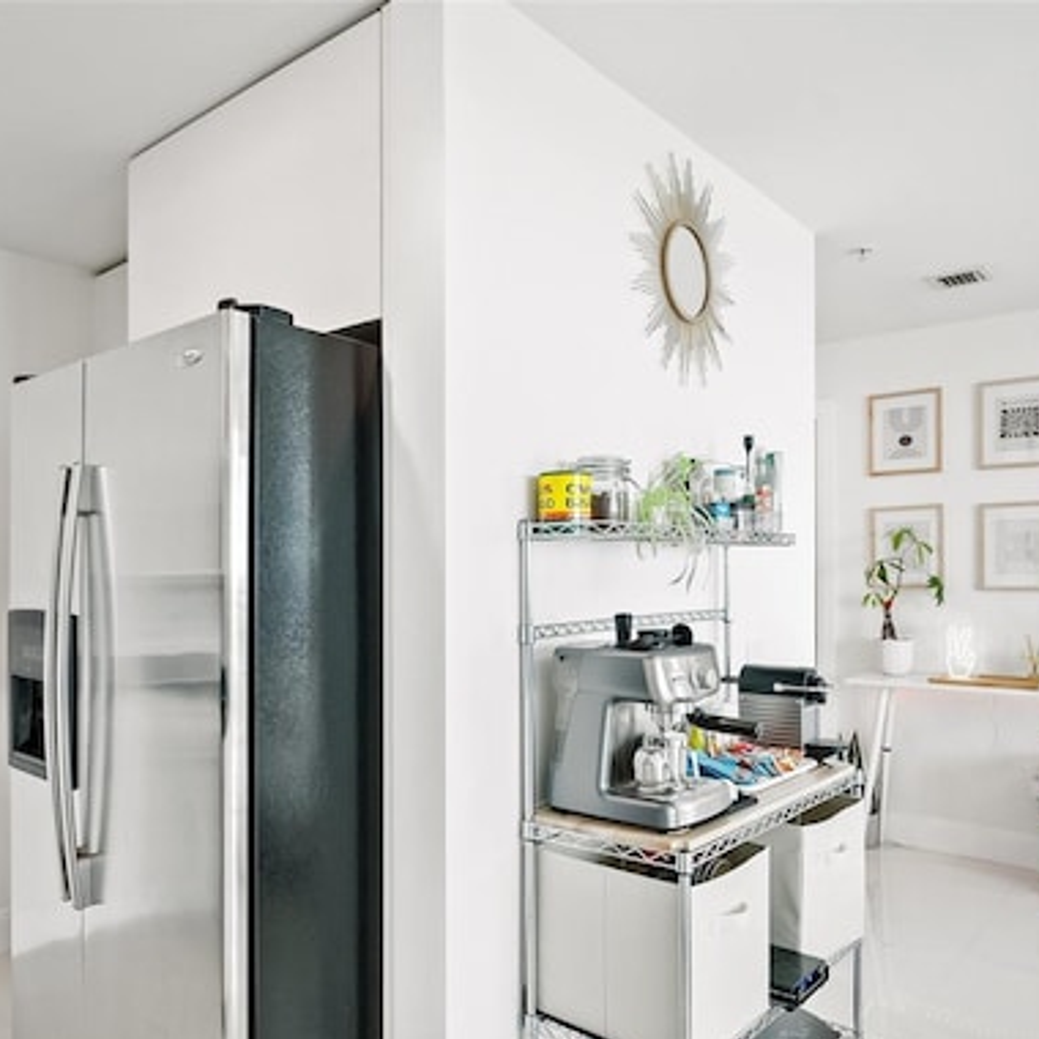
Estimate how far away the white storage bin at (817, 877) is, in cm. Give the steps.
Edges: (829, 800), (827, 960)
Actual size ≈ 38.5 cm
Size in the image = √((829 − 827)² + (960 − 800)²) = 160 px
Focal length ≈ 960 px
Distance = focal length × actual size ÷ size in the image = 960 × 38.5 ÷ 160 = 231.0 cm
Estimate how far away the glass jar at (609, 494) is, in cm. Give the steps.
Edges: (605, 455), (605, 524)
Actual size ≈ 15.3 cm
Size in the image = 524 − 455 = 69 px
Distance = focal length × actual size ÷ size in the image = 960 × 15.3 ÷ 69 = 212.9 cm
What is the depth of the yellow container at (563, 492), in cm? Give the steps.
Edges: (534, 495), (592, 495)
Actual size ≈ 12.4 cm
Size in the image = 592 − 534 = 58 px
Distance = focal length × actual size ÷ size in the image = 960 × 12.4 ÷ 58 = 205.2 cm
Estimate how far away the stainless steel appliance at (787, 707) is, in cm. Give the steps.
Edges: (737, 702), (826, 702)
Actual size ≈ 23.1 cm
Size in the image = 826 − 737 = 89 px
Distance = focal length × actual size ÷ size in the image = 960 × 23.1 ÷ 89 = 249.2 cm
